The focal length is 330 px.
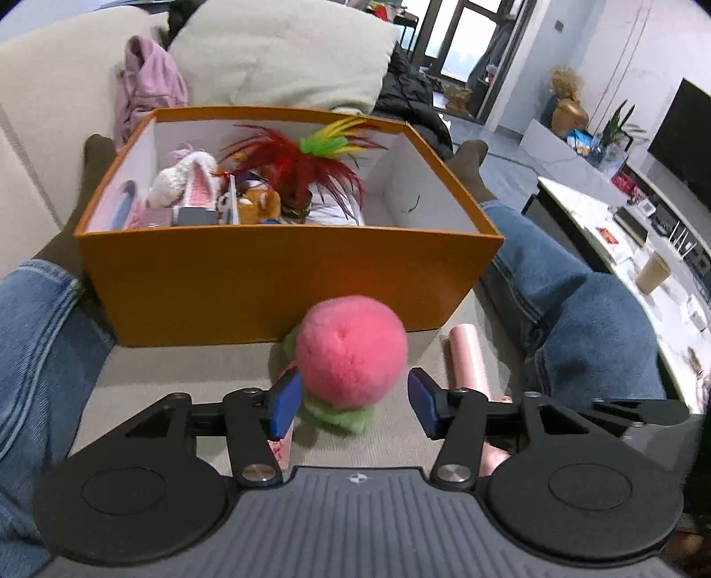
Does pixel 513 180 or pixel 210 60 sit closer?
pixel 210 60

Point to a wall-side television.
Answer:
(685,133)

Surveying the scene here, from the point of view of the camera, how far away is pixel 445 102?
107.40 inches

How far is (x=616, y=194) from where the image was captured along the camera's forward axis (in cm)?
164.8

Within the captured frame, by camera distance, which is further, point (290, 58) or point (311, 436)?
point (290, 58)

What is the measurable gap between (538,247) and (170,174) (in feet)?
1.272

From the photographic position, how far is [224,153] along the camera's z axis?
0.320 meters

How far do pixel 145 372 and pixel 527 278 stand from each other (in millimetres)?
357

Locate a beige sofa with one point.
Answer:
(53, 89)

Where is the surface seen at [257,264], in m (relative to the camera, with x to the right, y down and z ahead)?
(-0.059, -0.019, 0.190)

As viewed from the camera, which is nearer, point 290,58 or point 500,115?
point 290,58

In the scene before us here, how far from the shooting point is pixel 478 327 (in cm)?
33.5

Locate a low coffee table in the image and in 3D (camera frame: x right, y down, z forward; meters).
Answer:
(591, 222), at (0.596, -0.189, 0.679)

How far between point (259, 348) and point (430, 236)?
0.154 m

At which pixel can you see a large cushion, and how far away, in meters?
[284, 53], 0.452 meters

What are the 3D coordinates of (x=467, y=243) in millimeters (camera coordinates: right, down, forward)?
(77, -37, 221)

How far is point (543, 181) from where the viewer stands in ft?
2.585

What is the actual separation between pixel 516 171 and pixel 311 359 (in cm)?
226.1

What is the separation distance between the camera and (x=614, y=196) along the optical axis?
166.2 centimetres

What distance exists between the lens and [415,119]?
2.128 feet

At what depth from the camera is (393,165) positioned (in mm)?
384
